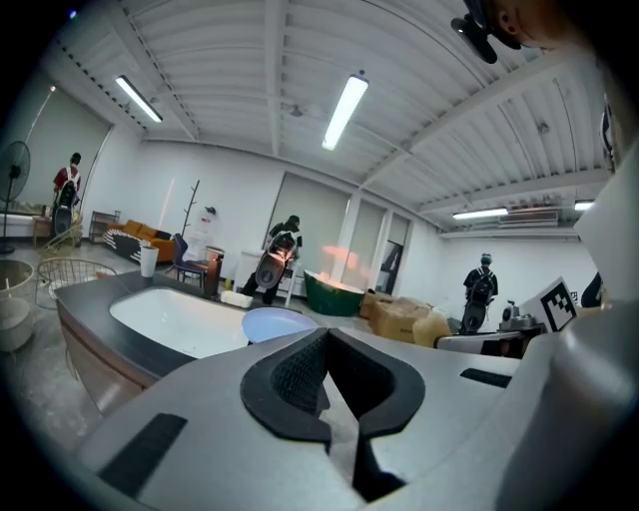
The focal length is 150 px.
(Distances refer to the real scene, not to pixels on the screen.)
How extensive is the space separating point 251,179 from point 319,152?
147.1 centimetres

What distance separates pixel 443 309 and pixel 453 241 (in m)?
2.093

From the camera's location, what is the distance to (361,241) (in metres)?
3.479

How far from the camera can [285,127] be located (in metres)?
2.041

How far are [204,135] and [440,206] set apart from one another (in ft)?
17.714

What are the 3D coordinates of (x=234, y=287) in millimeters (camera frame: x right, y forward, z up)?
(-1478, 2250, -556)

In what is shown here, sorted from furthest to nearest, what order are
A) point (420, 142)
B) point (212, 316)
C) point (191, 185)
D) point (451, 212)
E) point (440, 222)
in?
point (440, 222), point (451, 212), point (191, 185), point (420, 142), point (212, 316)

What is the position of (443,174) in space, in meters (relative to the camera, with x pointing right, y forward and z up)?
(2.102, 2.052, 1.410)

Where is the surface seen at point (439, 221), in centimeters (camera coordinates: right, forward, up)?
(336.7, 371.3, 96.9)

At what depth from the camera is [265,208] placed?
2846mm

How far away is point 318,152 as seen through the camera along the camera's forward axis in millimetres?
2599

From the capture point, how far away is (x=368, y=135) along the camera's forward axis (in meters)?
1.889

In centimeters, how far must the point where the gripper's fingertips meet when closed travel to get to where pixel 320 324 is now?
225.1

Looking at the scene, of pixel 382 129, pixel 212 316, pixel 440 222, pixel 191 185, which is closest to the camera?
pixel 212 316

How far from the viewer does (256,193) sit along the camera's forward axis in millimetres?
2785

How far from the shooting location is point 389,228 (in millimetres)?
3609

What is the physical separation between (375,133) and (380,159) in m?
0.862

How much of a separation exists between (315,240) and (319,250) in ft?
0.787

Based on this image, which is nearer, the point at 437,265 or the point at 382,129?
the point at 382,129

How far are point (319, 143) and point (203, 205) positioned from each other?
8.241ft

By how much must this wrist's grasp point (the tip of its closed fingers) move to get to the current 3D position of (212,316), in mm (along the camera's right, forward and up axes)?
(-374, 300, -153)

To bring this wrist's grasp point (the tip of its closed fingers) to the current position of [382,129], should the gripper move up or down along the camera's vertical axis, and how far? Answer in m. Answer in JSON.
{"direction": "up", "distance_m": 1.822}

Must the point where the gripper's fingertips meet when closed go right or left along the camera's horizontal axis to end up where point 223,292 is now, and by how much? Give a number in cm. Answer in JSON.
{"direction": "left", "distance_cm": 40.3}

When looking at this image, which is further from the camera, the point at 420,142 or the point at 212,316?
the point at 420,142

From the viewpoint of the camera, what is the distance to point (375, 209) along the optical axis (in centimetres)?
359.0

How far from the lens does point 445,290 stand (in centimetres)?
359.8
